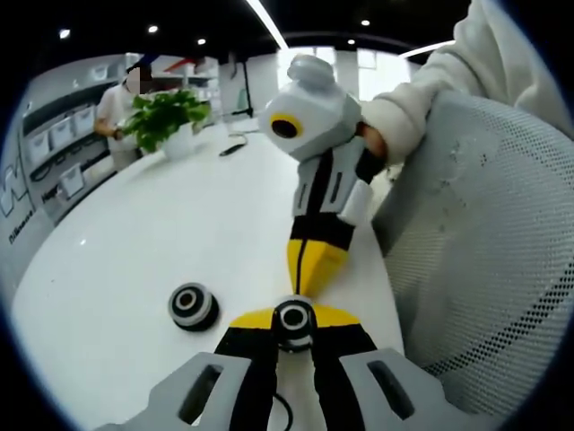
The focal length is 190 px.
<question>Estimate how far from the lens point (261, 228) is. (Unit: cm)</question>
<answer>23.1 cm</answer>
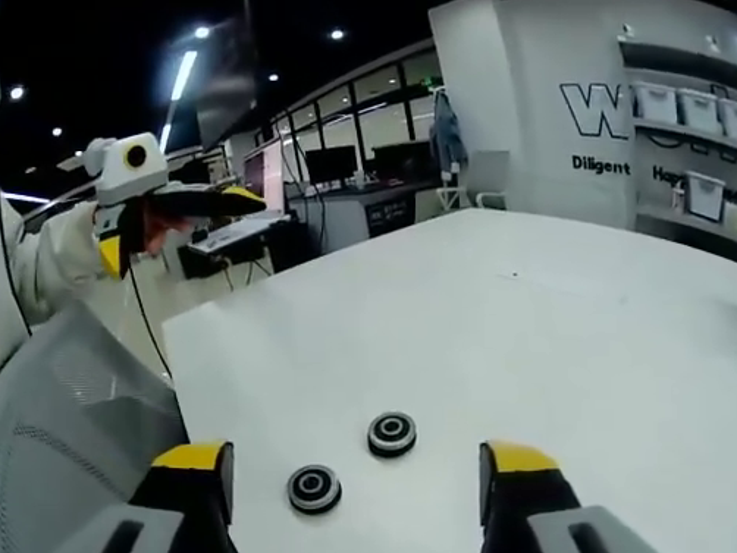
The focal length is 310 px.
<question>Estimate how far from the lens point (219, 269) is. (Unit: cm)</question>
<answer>388.7 cm</answer>
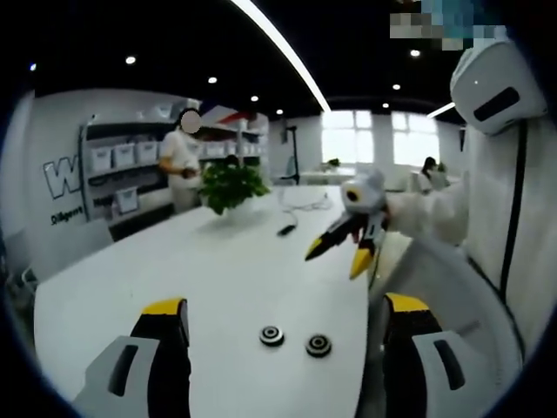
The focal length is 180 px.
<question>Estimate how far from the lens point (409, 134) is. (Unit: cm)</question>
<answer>388.1 cm</answer>
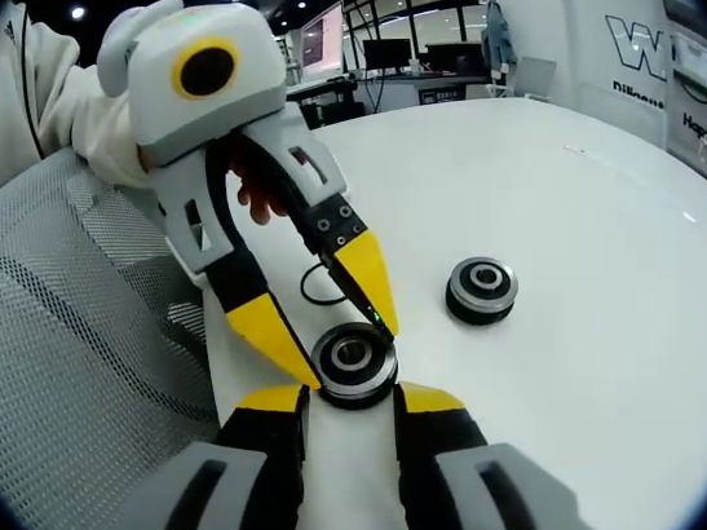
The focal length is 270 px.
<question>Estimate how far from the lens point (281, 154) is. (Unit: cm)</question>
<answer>11.8 cm</answer>
